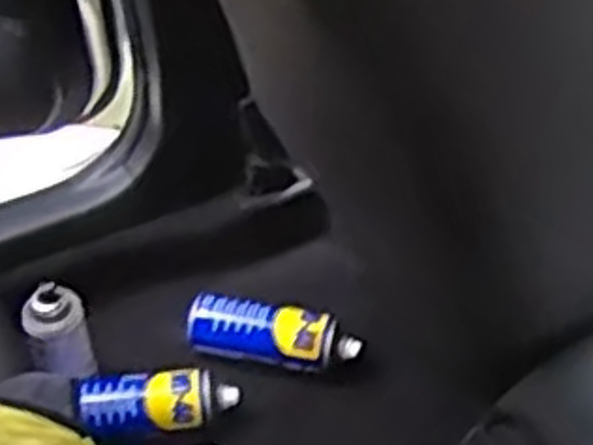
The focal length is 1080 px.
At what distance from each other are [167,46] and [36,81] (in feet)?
0.665

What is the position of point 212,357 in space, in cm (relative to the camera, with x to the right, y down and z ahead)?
(-9.4, 15.3, 121.3)

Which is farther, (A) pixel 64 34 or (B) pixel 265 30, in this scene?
(A) pixel 64 34

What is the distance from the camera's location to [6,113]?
128.5 cm

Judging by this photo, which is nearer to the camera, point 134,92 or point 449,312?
point 449,312

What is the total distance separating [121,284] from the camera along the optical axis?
1281mm

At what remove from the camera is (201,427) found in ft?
3.702

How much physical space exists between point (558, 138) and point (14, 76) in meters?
0.791

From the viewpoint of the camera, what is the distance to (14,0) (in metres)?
1.204

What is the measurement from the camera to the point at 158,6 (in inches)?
44.15

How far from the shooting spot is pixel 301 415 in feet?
3.774

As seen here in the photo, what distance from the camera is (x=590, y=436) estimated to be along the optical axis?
630mm

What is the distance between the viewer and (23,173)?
1.251 meters

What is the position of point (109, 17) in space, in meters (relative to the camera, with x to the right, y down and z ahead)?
(-0.203, -0.221, 1.202)

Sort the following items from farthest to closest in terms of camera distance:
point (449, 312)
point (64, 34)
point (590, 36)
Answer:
point (64, 34), point (449, 312), point (590, 36)

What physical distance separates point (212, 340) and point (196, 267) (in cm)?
14.3

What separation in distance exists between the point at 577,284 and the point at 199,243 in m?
0.657

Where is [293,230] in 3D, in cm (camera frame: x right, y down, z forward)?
(-0.3, 1.0, 131.9)

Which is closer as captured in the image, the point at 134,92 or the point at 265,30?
the point at 265,30

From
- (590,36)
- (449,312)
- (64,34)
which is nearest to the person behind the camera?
(590,36)

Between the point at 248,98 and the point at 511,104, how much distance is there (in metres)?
0.545

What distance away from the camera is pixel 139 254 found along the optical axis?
4.153ft

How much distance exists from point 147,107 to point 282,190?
188 millimetres
